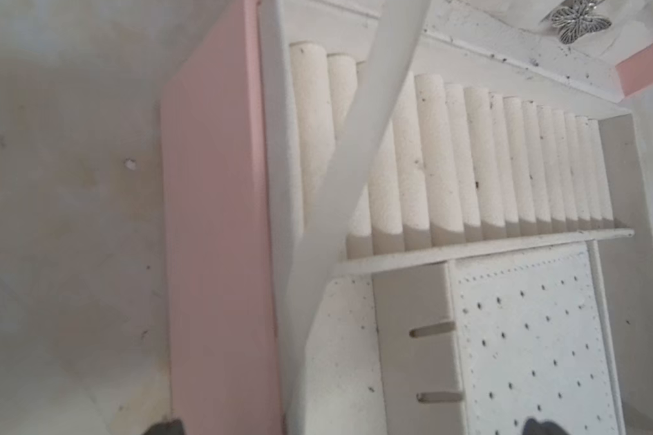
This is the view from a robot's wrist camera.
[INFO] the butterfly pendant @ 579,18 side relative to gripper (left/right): Right
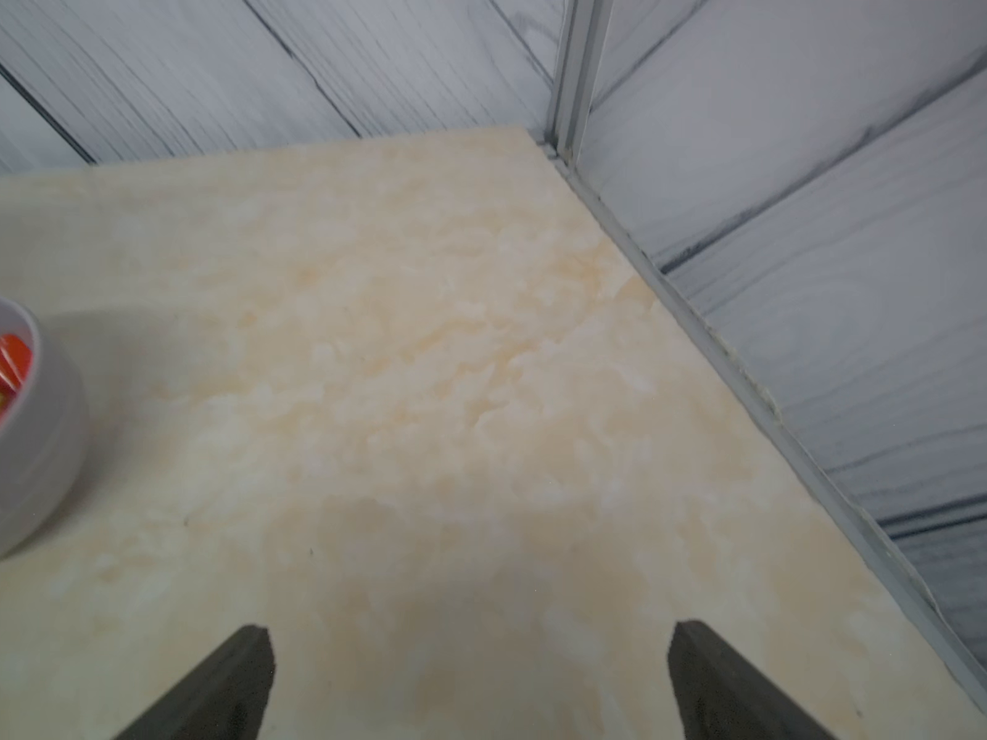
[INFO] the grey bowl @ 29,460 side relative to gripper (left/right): Left
